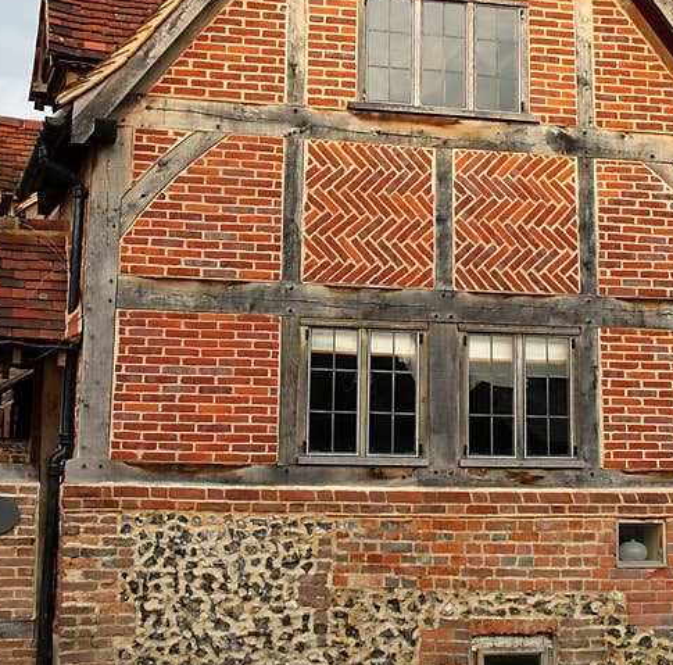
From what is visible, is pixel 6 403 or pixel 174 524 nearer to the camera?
pixel 174 524

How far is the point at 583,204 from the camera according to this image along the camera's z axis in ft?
37.4

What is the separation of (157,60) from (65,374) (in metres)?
2.90

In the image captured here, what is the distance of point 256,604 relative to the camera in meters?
10.3

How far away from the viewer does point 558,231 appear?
37.1ft

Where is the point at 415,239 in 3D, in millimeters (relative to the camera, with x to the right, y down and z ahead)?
(727, -857, 11019)

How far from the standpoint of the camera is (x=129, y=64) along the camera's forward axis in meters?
10.2

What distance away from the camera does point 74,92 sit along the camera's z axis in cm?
1015

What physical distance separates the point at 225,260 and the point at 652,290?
13.3 ft

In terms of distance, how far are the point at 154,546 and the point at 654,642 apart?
181 inches

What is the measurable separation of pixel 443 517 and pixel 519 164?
11.0 feet

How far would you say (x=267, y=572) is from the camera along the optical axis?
33.9 feet

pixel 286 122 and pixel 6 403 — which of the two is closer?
pixel 286 122

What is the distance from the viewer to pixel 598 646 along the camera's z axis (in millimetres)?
10938

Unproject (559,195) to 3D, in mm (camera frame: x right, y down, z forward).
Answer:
(2123, -1307, 11372)

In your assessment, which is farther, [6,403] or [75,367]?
[6,403]

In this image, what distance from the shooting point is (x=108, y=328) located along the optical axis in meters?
10.3

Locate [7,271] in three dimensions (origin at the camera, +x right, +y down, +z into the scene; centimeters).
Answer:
(-302, -56, 1095)

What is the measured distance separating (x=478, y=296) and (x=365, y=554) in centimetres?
255

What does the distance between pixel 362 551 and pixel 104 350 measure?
284 centimetres

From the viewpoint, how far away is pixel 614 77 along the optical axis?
11.6 metres
